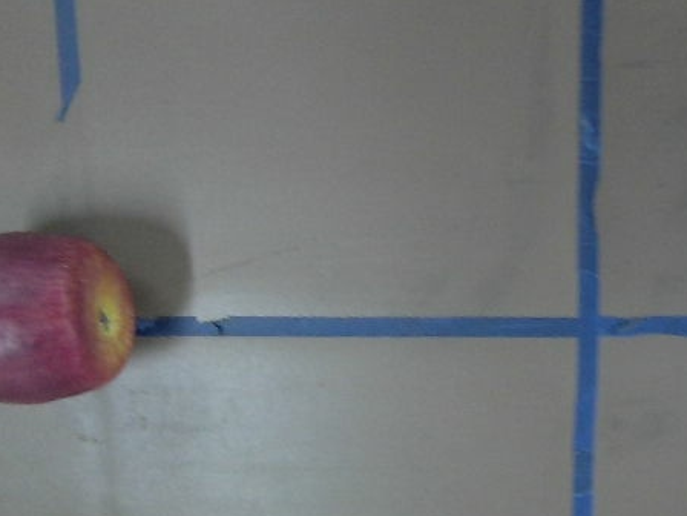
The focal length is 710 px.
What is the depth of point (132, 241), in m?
0.346
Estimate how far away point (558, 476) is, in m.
0.351
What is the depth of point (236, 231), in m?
0.341
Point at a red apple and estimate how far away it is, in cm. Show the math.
Position in the image: (29, 315)
Opposite edges: (31, 232), (31, 403)
Apparent size = 403 - 232 = 171 px
Real size ≈ 7.1 cm
Distance from the camera = focal length × real size / apparent size = 710 × 7.1 / 171 = 29.5 cm
